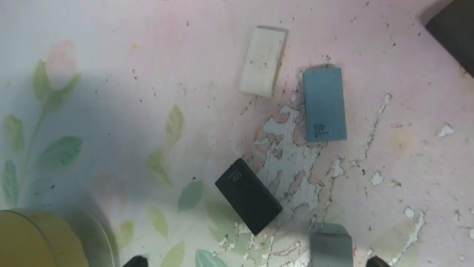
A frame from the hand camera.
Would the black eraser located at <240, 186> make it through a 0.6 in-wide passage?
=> No
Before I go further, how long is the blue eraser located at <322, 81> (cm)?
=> I'd say 4 cm.
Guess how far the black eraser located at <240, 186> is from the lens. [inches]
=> Approximately 6 in.
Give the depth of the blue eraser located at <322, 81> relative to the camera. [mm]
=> Looks like 148 mm.
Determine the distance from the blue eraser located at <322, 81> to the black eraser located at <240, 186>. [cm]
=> I'd say 8 cm.
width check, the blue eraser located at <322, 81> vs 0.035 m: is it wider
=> No
